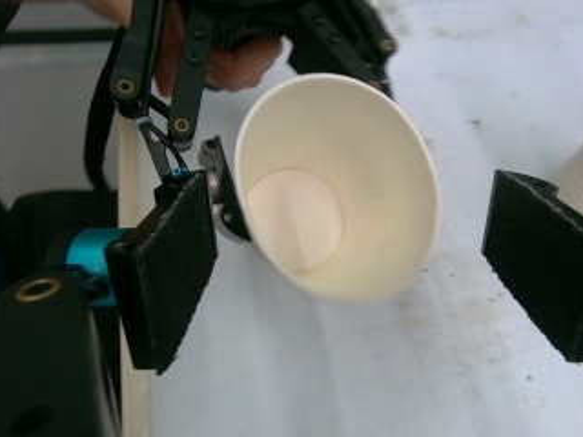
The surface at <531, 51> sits 362 millimeters from the camera.
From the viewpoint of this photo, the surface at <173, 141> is 152 millimeters away.
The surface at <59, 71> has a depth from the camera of 1266 millimeters.
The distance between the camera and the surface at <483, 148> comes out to 295 millimeters.
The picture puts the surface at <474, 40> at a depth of 368 millimeters.
